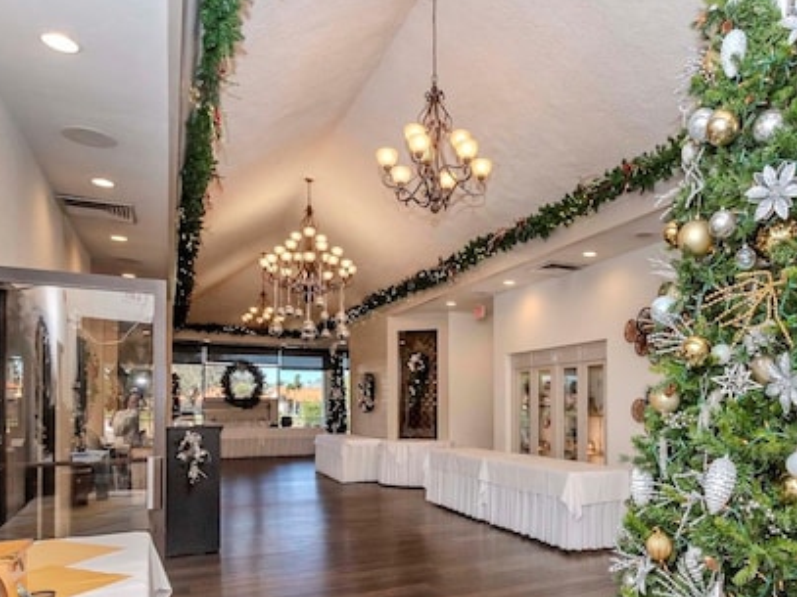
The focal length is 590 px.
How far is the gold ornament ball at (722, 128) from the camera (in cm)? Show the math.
Edge pixels: (720, 109), (720, 146)
Actual span ≈ 10.1 cm
Apparent span = 146 - 109 = 37 px
Distance = focal length * actual span / apparent span = 590 * 10.1 / 37 = 161.1 cm
